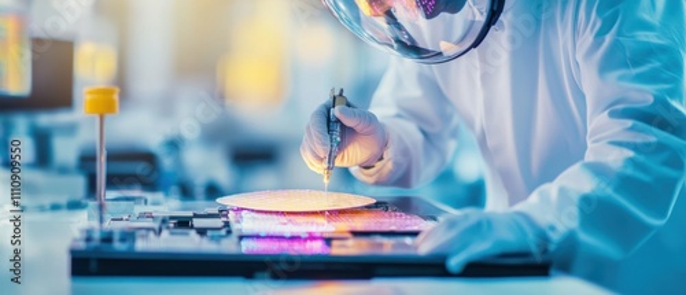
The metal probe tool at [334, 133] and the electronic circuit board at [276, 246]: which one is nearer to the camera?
electronic circuit board
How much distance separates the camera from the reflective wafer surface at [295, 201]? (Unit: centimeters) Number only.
173
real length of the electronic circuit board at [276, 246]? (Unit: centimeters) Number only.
51
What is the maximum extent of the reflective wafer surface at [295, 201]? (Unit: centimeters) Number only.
21
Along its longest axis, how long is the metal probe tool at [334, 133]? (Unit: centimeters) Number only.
14
